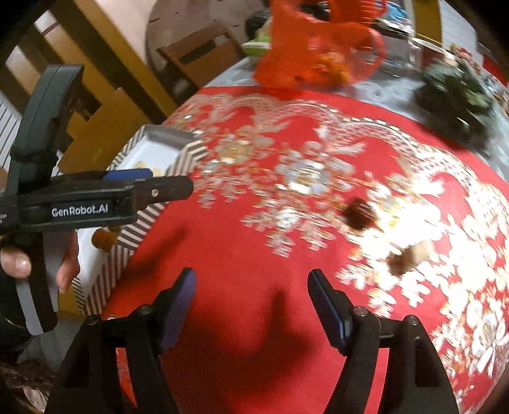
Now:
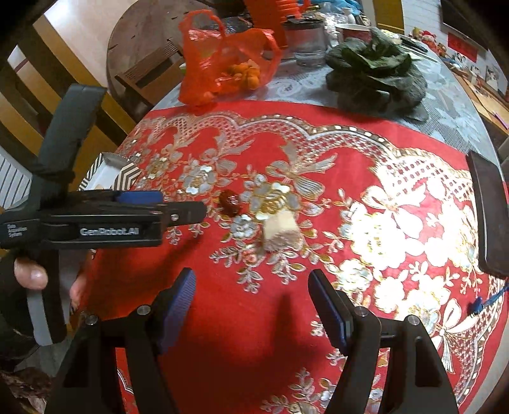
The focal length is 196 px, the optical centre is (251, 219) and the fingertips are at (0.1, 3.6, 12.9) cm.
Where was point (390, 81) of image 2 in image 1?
[480, 119]
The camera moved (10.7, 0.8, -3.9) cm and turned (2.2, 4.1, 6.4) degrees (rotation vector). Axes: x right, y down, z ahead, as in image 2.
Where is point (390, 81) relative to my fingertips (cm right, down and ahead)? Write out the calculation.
Same point in image 1: (480, 119)
Lens distortion: too large to triangulate
Estimated depth: about 14.3 cm
Right of the camera: about 16.6 cm
Down from the camera: about -16.5 cm
From the fingertips = (right, down, depth) - fingertips = (16.6, -16.5, 14.3) - (0.1, 3.6, 12.9) = (16.5, -20.1, 1.4) cm
Would closing now pinch that exact spot? no
